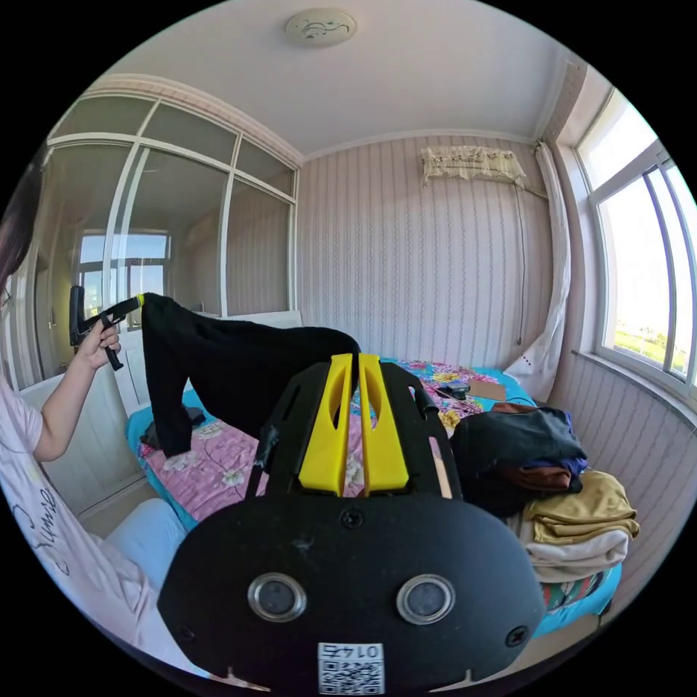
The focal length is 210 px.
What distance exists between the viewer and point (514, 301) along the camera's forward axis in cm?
193.9

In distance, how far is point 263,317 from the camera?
8.158 ft

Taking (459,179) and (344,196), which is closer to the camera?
(459,179)

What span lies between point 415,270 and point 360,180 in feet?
4.902

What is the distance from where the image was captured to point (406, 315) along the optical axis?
2538 mm

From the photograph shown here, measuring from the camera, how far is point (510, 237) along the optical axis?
70.40 inches

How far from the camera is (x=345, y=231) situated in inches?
102.08

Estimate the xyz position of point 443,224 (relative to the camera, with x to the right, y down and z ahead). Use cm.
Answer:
(112.2, -149.3, 210.5)

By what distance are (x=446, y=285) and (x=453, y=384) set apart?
121.0 centimetres

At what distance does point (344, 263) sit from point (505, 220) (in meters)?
2.143

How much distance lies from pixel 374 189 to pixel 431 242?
3.462ft

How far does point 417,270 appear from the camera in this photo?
2376 mm

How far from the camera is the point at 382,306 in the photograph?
2638 mm

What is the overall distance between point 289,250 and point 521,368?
3.453 metres

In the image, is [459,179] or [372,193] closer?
[459,179]

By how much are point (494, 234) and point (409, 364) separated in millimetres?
1883

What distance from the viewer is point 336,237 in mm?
2662

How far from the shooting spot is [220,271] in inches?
77.14

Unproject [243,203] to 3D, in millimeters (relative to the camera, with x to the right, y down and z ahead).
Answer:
(-1335, -1826, 2092)

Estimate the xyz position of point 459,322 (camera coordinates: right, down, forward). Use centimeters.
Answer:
(133.2, -31.6, 229.1)

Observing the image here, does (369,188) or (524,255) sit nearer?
(524,255)
